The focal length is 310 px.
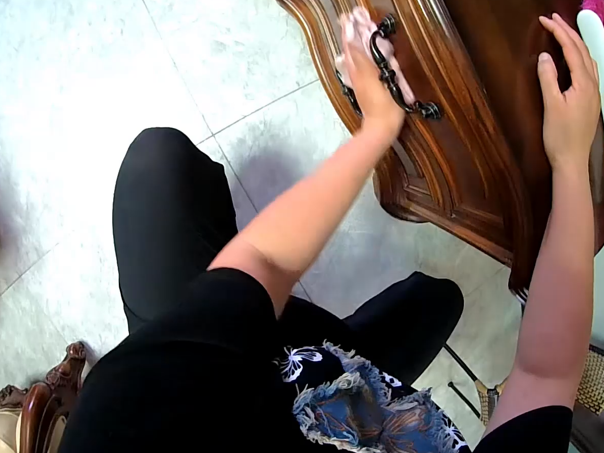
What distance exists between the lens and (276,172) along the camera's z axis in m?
0.722

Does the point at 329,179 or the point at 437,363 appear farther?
the point at 437,363

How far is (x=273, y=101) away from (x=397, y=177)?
0.327 meters

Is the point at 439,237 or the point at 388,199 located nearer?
the point at 388,199

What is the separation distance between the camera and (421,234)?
83.5 centimetres

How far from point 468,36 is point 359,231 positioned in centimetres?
61.3

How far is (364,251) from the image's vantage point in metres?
0.814

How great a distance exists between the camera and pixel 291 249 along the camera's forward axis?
339mm

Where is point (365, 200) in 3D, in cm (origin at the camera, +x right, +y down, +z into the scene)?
(15.8, -6.4, 76.6)

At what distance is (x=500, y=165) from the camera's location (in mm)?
255

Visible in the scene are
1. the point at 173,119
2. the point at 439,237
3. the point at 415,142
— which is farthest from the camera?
the point at 439,237

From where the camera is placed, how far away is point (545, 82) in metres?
0.203

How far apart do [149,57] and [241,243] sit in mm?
571

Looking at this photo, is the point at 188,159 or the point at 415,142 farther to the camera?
the point at 415,142

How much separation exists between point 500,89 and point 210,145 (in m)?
0.612

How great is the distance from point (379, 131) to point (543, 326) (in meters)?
0.301

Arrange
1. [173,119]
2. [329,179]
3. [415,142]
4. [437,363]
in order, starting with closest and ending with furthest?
[329,179] → [415,142] → [173,119] → [437,363]

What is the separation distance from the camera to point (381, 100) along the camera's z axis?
1.174ft

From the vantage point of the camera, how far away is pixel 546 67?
7.83 inches

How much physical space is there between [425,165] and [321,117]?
313 millimetres

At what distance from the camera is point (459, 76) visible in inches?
8.71

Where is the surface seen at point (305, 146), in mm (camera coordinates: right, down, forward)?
(8, -187, 714)

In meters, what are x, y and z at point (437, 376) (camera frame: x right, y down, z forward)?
(0.519, 0.582, 1.027)
